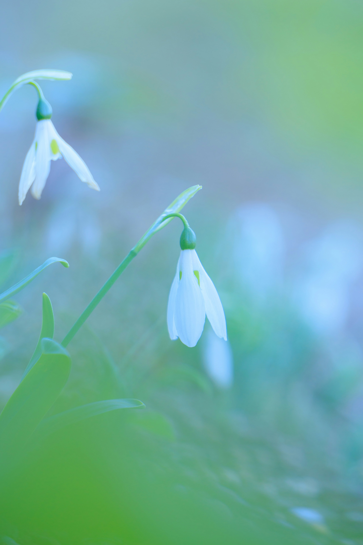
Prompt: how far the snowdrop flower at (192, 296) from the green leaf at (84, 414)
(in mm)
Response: about 41 mm

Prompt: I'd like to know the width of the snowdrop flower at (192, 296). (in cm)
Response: about 1.2 cm

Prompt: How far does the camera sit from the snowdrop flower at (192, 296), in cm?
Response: about 11.7 cm

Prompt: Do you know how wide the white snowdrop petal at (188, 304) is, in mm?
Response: about 7 mm

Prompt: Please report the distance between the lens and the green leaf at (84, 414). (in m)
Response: about 0.120 m

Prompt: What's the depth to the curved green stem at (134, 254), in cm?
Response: about 11.9 cm

